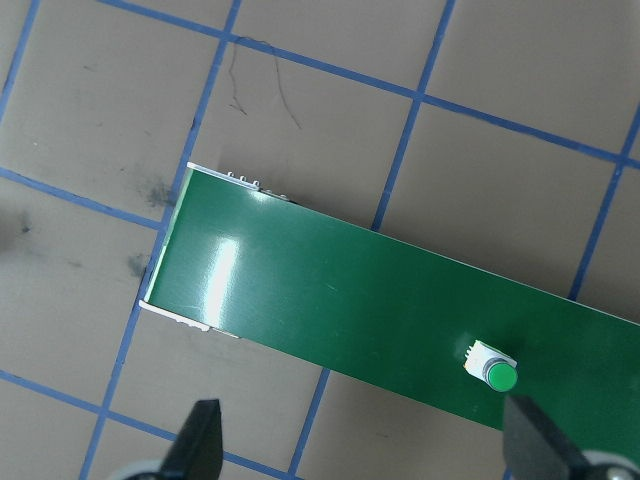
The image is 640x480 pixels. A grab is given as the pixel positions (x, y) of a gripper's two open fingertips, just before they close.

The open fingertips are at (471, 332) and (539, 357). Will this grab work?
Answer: No

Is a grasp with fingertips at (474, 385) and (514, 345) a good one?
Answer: Yes

